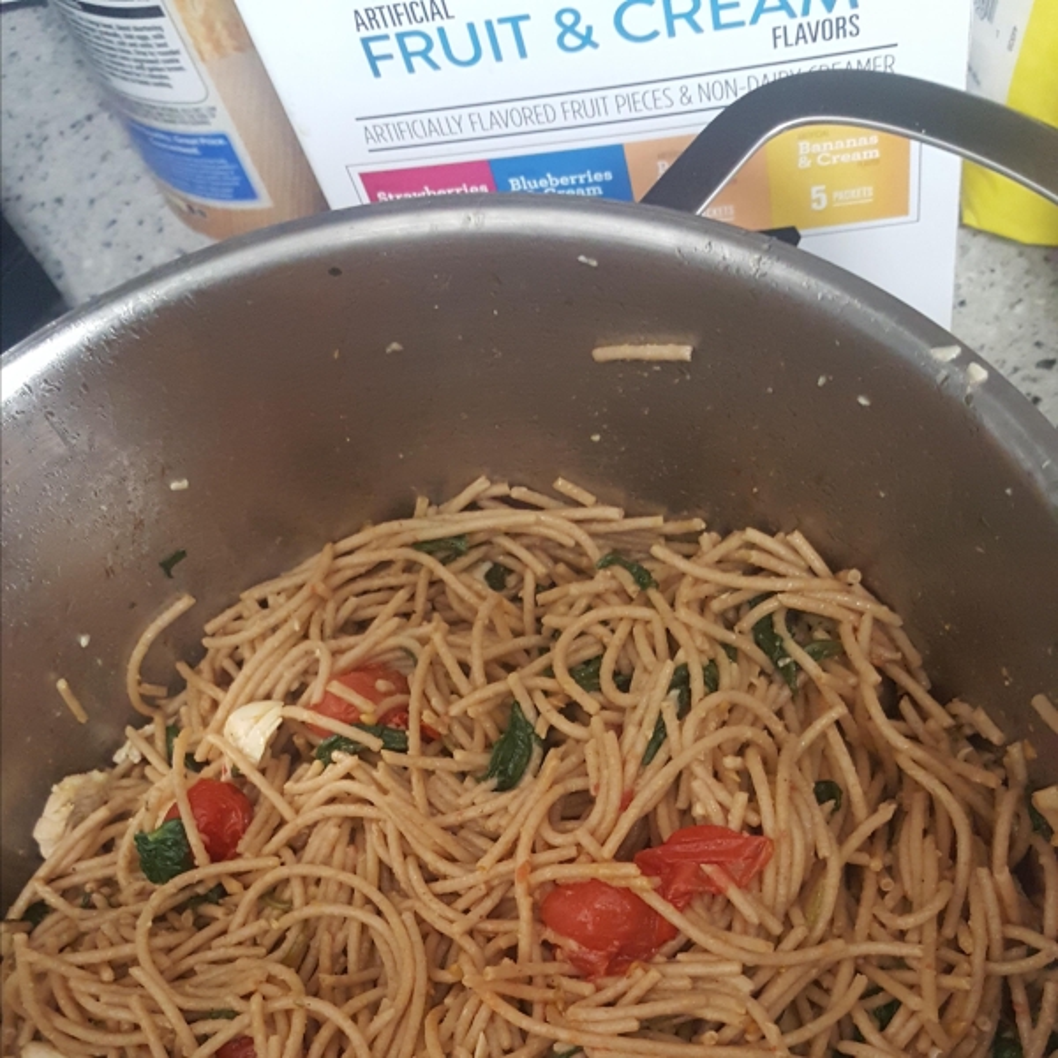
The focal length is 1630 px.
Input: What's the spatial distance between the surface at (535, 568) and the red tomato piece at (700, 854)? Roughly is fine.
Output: 9 centimeters
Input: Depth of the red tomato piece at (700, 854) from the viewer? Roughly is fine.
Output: 36 centimeters
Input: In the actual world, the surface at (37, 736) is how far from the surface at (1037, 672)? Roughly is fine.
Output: 23 centimeters
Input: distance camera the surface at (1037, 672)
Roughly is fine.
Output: 33 centimeters
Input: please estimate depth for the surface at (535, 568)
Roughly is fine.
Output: 41 centimeters
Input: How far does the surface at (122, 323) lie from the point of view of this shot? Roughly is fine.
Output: 36 centimeters
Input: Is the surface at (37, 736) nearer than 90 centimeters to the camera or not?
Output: yep
